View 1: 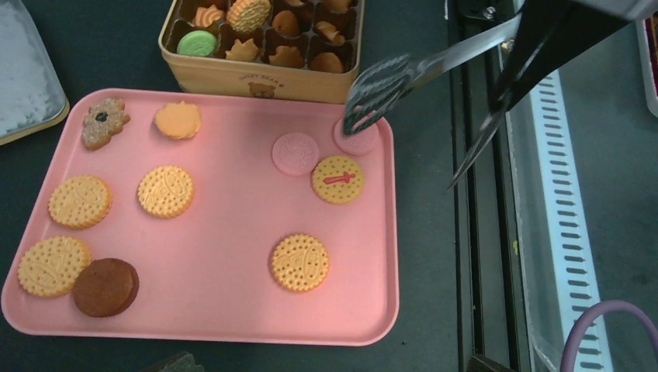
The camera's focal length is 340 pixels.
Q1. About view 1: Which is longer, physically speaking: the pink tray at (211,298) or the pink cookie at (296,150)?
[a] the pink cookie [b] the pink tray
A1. b

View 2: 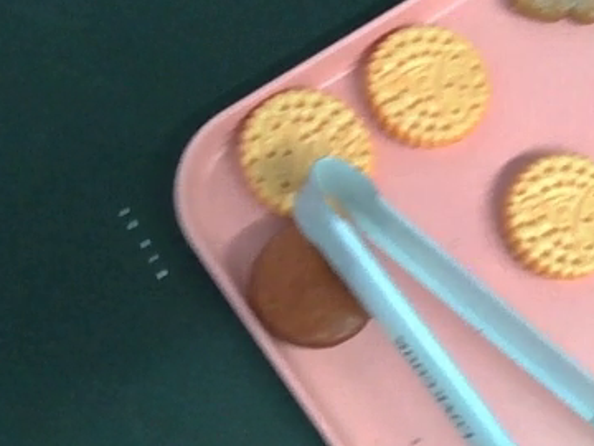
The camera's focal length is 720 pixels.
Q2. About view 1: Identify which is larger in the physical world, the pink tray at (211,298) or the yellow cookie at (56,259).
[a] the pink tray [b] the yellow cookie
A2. a

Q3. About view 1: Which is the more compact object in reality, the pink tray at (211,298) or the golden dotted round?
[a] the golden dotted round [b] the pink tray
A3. a

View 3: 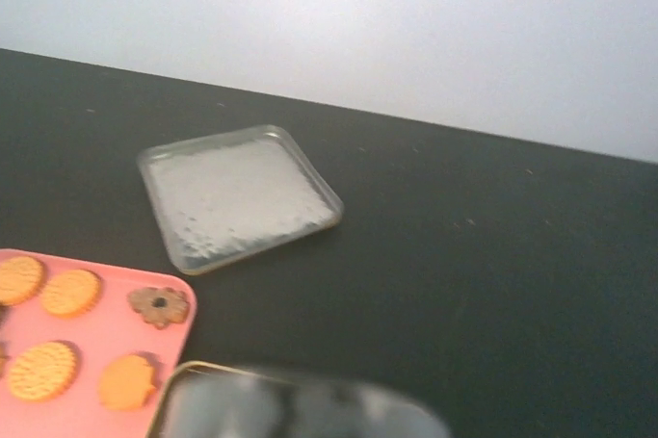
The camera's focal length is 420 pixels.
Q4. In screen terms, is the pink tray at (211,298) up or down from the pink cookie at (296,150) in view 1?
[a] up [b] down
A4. b

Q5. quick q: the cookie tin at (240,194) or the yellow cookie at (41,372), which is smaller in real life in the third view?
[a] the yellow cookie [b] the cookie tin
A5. a

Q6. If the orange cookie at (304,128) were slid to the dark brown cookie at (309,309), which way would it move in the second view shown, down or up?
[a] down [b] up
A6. a

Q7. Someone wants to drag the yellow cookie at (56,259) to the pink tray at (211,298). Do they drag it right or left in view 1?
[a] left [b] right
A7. b

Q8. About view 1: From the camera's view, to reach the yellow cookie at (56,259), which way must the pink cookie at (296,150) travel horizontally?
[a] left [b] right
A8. a

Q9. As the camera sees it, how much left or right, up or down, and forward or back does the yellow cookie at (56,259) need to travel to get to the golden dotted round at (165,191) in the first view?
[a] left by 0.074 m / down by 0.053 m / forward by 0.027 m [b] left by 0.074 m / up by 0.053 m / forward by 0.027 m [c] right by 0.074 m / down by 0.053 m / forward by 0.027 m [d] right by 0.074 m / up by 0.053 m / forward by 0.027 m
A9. d

